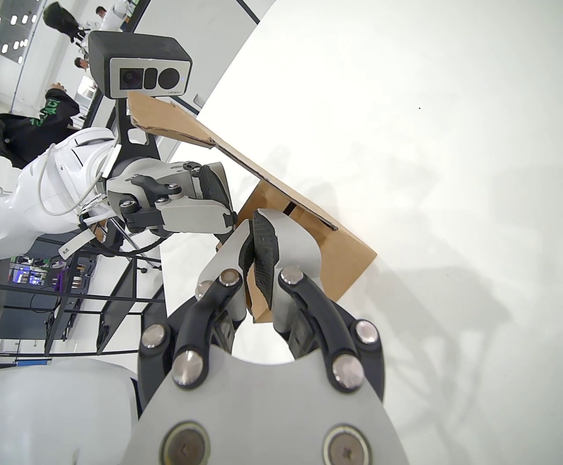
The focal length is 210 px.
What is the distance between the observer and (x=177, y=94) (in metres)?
0.178

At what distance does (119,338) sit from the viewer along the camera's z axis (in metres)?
2.127

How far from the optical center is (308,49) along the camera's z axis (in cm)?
31.3

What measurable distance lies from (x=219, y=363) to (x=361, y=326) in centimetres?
4.7

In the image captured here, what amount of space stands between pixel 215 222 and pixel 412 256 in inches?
5.79

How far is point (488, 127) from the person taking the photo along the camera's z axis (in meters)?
0.141

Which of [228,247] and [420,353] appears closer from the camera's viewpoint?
[228,247]

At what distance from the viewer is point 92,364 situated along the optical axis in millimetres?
361

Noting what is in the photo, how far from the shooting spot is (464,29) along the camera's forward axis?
0.166 m

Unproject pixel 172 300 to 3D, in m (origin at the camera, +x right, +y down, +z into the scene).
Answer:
(-0.176, 0.133, 0.373)

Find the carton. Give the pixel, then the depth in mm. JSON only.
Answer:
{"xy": [342, 260], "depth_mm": 151}

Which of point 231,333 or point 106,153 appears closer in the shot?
point 231,333

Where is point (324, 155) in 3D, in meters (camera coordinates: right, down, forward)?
(0.060, -0.080, 0.239)

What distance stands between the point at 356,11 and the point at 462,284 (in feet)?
1.189

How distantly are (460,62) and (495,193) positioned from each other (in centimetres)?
12.6

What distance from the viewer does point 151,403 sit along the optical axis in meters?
0.053

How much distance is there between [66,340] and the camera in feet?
11.623

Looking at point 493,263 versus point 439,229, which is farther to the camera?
point 439,229
